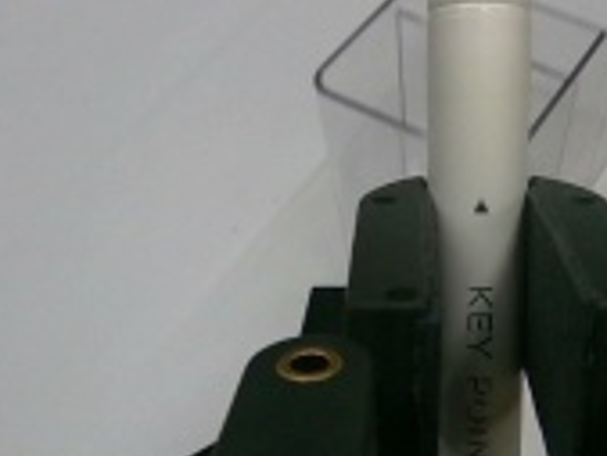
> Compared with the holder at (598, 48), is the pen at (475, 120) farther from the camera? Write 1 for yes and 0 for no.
0
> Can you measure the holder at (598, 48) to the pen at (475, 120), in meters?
0.131m
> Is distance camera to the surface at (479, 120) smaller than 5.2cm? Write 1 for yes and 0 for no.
0
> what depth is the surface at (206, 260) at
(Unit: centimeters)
31.8cm
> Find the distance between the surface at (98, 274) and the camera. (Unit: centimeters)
32.1cm
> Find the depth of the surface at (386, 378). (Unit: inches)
3.1in
